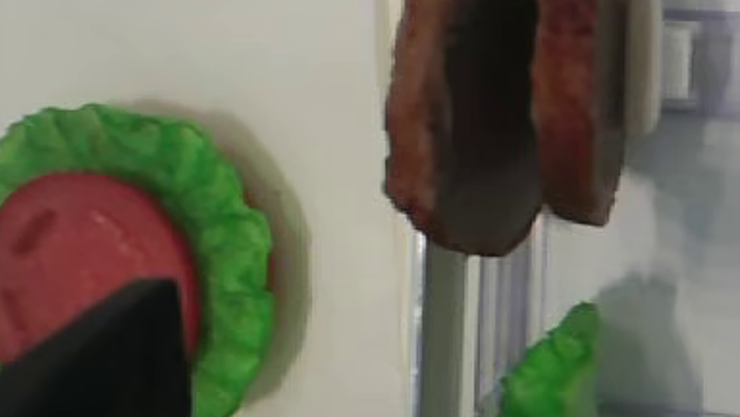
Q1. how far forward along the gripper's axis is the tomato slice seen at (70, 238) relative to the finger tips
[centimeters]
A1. 17.5

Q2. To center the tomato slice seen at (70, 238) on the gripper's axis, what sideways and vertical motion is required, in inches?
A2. 5.3 to the left, 3.0 down

